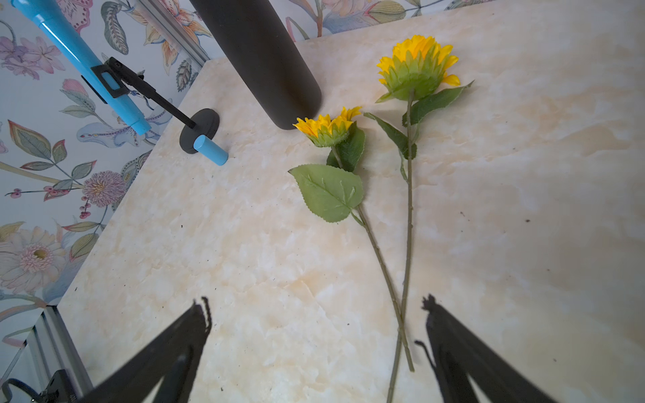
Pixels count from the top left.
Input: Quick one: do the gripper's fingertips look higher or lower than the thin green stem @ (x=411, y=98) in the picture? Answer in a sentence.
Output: The gripper's fingertips are lower in the picture.
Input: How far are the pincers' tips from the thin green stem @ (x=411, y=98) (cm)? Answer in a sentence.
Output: From the fingertips, the distance to the thin green stem @ (x=411, y=98) comes to 27.7 cm.
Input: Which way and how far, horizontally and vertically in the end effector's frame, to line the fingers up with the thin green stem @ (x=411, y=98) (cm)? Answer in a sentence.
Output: Aligning the claw with the thin green stem @ (x=411, y=98) in the tool frame takes 11.9 cm to the right and 6.1 cm up.
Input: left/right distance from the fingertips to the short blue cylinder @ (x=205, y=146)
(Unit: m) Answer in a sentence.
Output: The off-center distance of the short blue cylinder @ (x=205, y=146) from the gripper centerline is 0.202 m to the left.
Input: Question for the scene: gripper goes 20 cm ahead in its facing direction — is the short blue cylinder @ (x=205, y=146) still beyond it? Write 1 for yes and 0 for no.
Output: 1
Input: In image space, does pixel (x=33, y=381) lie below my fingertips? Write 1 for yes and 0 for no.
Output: 1.
